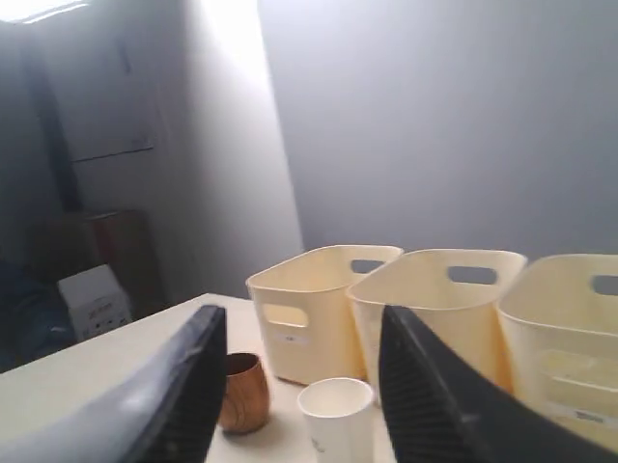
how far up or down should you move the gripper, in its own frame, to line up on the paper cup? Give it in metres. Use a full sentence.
Looking through the wrist camera, the vertical separation between the gripper's forward line and the paper cup is 0.252 m down.
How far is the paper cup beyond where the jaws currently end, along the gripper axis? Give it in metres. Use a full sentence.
For the fingertips to be even with the paper cup, the arm must advance 0.236 m.
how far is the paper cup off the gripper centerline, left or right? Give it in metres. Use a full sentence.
The TCP must translate sideways to align with the paper cup, by 0.030 m to the right.
